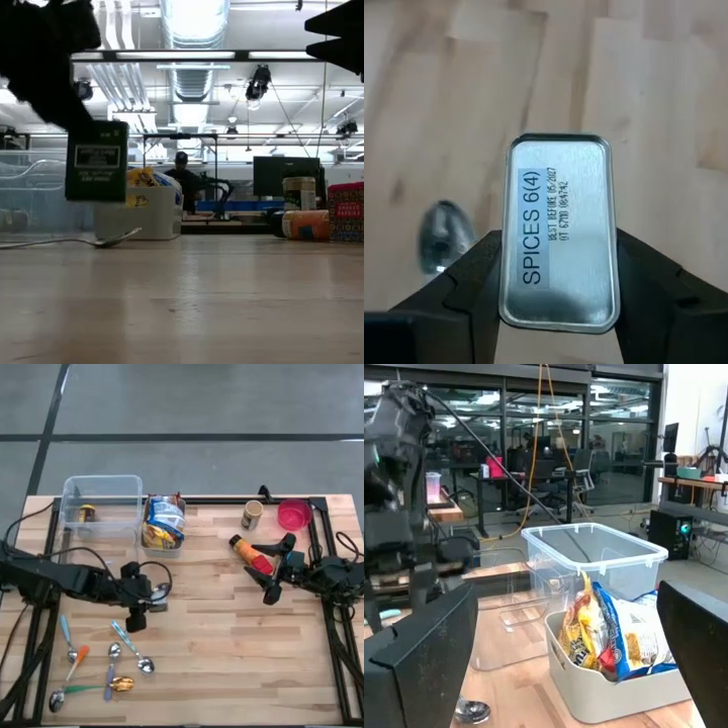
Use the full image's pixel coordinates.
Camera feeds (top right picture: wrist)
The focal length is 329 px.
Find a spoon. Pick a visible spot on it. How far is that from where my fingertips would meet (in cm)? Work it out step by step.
Where the fingertips would meet: pixel (549, 242), depth ≈ 11.0 cm
Spoon: pixel (442, 233), depth ≈ 20.5 cm
Ahead = object depth − fingertip depth = 20.5 − 11.0 = 9.5 cm
Right of the fingertips ≈ -5.8 cm
Down from the fingertips ≈ 1.1 cm
Distance = √(ahead² + right² + down²) = √(9.5² + (-5.8)² + 1.1²) = 11.2 cm
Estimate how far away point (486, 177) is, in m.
0.243
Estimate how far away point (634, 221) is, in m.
0.227
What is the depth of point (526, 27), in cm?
29.9
